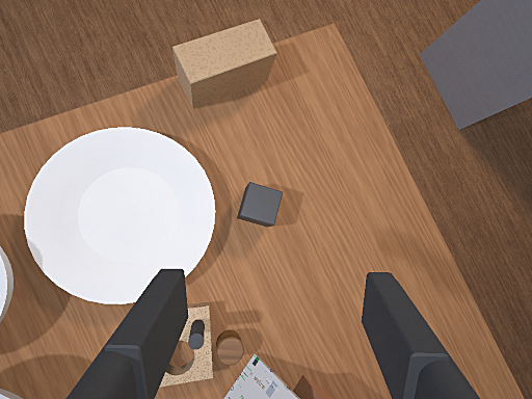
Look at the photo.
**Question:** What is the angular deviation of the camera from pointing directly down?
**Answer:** approx. 14°

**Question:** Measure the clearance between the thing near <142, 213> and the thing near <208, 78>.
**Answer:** approx. 4.8 centimeters

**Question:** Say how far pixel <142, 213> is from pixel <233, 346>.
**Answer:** approx. 15.9 centimeters

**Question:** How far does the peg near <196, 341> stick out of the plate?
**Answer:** approx. 4.6 centimeters

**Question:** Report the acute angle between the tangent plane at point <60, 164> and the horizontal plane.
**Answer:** approx. 28°

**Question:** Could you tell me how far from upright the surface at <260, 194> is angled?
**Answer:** approx. 90°

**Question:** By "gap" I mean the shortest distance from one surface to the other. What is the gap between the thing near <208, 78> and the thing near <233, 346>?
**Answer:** approx. 24.2 centimeters

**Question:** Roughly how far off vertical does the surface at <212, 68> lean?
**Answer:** approx. 89°

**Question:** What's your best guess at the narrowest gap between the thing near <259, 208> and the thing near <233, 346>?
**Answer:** approx. 11.3 centimeters

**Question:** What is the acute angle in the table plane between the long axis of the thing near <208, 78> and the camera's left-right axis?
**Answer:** approx. 27°

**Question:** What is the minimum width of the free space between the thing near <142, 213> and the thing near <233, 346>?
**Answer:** approx. 6.9 centimeters

